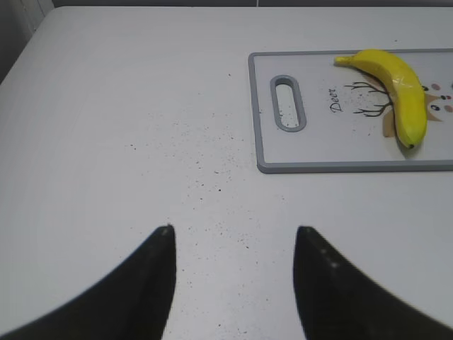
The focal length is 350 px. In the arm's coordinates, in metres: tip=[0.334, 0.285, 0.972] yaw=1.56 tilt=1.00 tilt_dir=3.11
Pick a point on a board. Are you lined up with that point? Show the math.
Board: pixel (260, 114)
Spot straight below the gripper: below the picture
Gap right in the picture ≈ 0.046 m
Gap up in the picture ≈ 0.277 m
Picture right, in the arm's axes = (cos(yaw), sin(yaw)) = (cos(1.56), sin(1.56)) = (0.011, 1.000)
Picture up, in the arm's axes = (-sin(yaw), cos(yaw)) = (-1.000, 0.011)
Move = gap right × picture right + gap up × picture up = 0.046 × (0.011, 1.000) + 0.277 × (-1.000, 0.011) = (-0.276, 0.049) m
Goal = tip + move = (0.334, 0.285) + (-0.276, 0.049) = (0.058, 0.334) m
Length of the move = √((-0.276)² + 0.049²) = 0.280 m
Lined up (within 0.02 m)? 0.280 ≥ 0.02, so no
